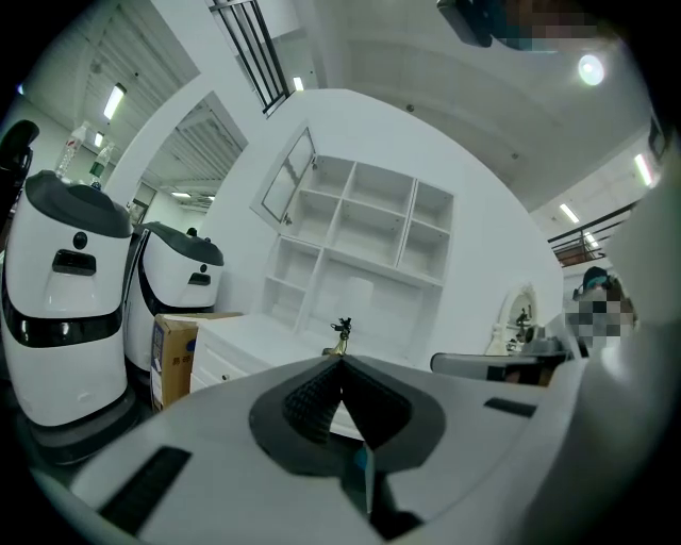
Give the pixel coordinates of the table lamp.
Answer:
[341,331]

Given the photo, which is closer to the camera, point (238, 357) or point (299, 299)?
point (238, 357)

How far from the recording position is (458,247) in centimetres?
104.0

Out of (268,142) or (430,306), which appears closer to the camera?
(430,306)

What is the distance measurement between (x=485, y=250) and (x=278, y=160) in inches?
61.32

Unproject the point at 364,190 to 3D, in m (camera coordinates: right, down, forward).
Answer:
(0.199, -0.649, 1.156)

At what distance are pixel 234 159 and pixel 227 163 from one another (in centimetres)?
28.4

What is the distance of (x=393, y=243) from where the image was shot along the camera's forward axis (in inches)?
42.27

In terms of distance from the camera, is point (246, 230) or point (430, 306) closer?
point (430, 306)

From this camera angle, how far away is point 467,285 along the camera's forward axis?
995 mm

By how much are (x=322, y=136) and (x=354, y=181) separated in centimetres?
77.5

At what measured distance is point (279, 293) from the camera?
1.101 metres

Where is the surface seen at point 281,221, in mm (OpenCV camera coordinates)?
(-327, -294, 863)

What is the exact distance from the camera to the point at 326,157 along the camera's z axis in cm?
96.8

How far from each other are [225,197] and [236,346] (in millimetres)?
1576

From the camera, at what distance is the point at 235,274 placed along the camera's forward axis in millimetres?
1195

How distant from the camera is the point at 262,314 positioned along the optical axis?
37.52 inches

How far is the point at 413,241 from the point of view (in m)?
1.077
